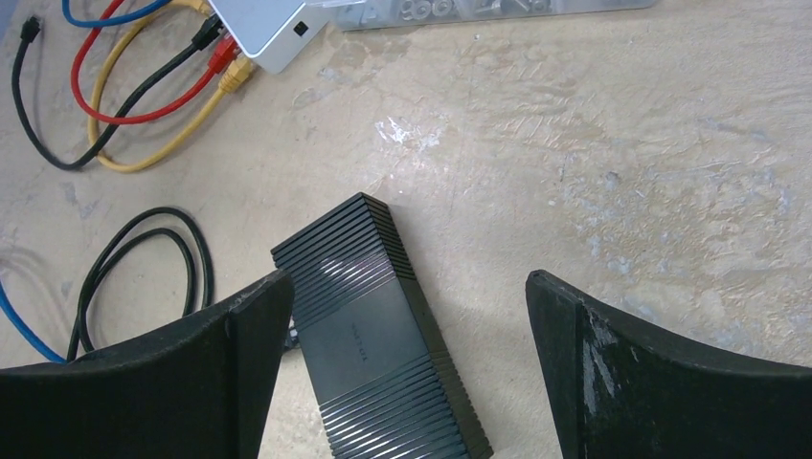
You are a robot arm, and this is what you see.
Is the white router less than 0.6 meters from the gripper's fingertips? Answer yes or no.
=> Yes.
